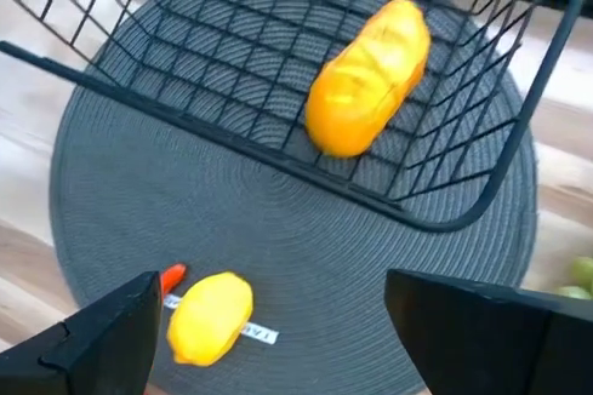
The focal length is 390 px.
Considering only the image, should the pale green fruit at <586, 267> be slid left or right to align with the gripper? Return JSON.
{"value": "left"}

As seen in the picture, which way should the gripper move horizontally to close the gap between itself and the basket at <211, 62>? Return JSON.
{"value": "left"}

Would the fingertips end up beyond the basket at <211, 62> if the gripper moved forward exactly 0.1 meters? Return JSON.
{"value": false}

